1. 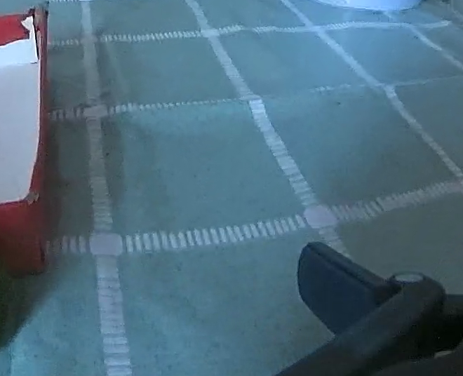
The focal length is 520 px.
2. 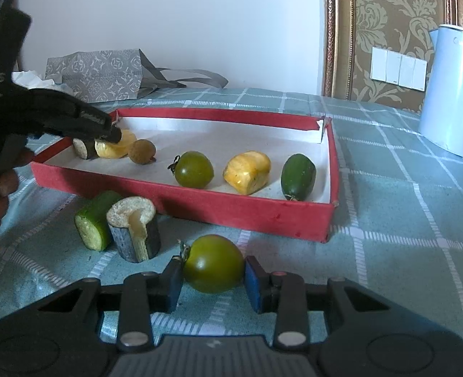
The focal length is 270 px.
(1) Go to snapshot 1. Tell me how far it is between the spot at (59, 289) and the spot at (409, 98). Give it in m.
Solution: 0.244
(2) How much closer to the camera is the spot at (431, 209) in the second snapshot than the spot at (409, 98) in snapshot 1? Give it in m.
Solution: 0.097
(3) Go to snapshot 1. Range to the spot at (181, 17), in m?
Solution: 0.410
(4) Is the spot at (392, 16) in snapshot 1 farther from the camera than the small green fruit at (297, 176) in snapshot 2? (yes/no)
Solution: Yes
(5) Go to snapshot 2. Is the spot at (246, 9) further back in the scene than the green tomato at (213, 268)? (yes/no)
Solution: Yes
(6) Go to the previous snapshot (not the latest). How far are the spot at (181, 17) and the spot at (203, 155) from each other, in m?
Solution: 0.196
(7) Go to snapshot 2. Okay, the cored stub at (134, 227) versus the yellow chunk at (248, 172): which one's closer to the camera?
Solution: cored stub
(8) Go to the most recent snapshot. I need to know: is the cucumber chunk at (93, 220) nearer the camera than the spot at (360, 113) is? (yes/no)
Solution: Yes
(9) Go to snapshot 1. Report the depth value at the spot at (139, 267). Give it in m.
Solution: 0.198
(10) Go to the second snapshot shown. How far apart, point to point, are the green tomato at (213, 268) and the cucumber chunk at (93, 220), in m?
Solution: 0.101
